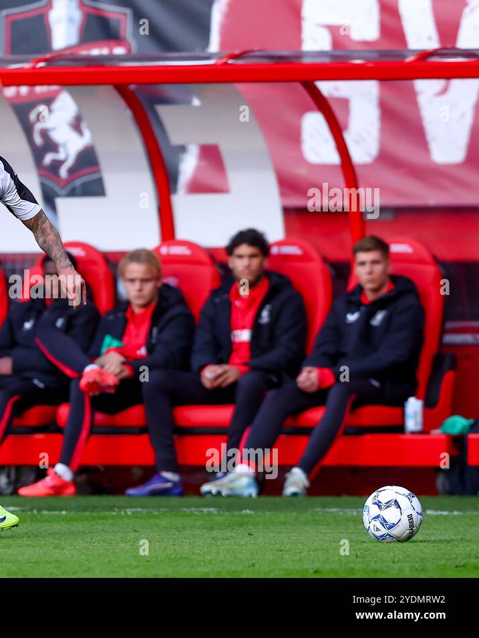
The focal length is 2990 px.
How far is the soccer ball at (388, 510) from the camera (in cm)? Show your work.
Edges: (361, 514), (423, 513)
True size: about 21.6 cm
Size in the image = sqrt((423 - 361)^2 + (514 - 513)^2) = 62 px
Distance = focal length * true size / size in the image = 2990 * 21.6 / 62 = 1041.7 cm
